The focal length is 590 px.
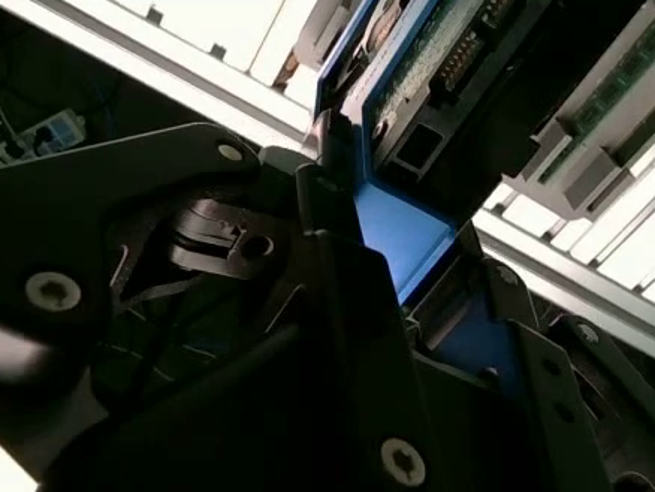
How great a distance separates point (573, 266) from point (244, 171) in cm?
34.5

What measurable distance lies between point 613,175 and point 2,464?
1.104 feet

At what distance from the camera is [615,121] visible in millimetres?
333

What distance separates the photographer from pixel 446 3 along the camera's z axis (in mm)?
127

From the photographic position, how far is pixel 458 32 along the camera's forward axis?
109 millimetres

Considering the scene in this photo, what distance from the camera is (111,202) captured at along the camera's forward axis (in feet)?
0.279

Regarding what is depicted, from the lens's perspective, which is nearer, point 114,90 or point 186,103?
point 186,103

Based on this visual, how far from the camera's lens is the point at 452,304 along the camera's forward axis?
0.128 m

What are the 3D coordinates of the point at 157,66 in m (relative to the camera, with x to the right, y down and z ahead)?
(-0.100, -0.106, 0.344)

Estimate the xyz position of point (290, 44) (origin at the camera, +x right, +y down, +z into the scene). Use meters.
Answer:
(-0.021, -0.115, 0.333)

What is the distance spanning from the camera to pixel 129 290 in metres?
0.097

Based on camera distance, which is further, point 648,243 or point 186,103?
point 648,243

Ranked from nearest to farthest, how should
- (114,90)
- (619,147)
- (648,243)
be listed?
(619,147), (648,243), (114,90)

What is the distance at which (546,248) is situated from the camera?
1.294ft

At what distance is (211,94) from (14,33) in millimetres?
1045

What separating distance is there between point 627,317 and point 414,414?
0.410 meters

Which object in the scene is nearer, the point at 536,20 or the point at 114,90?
the point at 536,20

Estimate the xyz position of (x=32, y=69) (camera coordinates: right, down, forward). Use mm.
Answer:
(-610, -365, 1203)

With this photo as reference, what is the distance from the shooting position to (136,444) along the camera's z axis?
0.063 meters

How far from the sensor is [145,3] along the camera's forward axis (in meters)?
0.325

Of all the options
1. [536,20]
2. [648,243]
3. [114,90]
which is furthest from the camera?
[114,90]

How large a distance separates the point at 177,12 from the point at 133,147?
26.2 centimetres

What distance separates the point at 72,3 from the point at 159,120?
954 millimetres
